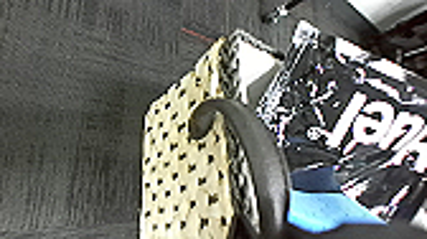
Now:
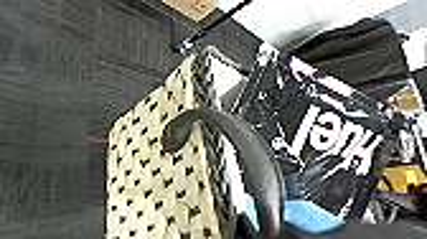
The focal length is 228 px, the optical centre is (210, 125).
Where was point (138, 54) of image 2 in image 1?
[227, 23]
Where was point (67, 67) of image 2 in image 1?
[154, 36]
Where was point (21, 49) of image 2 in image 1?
[107, 12]
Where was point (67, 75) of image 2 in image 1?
[154, 45]
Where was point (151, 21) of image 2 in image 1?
out of view
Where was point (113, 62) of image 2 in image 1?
[201, 32]
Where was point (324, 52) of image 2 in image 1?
out of view
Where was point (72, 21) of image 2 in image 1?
out of view
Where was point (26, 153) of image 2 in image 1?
[113, 140]
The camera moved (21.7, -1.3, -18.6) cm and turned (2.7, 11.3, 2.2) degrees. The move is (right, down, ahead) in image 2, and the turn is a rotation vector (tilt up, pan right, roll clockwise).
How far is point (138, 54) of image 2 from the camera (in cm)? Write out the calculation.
In image 1: (227, 23)
Lens distortion: small
Without the rotation = (227, 23) rotated by (-2.7, -11.3, -2.2) degrees = (178, 35)
Shift in x = 178 − 138 = 40 px
Pixels from centre = 178 − 210 = -32 px
Depth = (focal length × move right − pixels from centre × move ahead) / shift = (228 × 21.7 − (-32) × (-18.6)) / 40 = (4947.6 − 595.2) / 40 = 4352.4 / 40 = 108.8 cm
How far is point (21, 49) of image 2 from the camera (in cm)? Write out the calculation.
In image 1: (107, 12)
Lens distortion: small
Without the rotation = (107, 12) rotated by (-2.7, -11.3, -2.2) degrees = (45, 18)
Shift in y = 18 − 49 = -31 px
Pixels from centre = 18 − 125 = -107 px
Depth = (focal length × move down − pixels from centre × move ahead) / shift = (228 × (-1.3) − (-107) × (-18.6)) / (-31) = (-296.4 − 1990.2) / (-31) = -2286.6 / (-31) = 73.8 cm
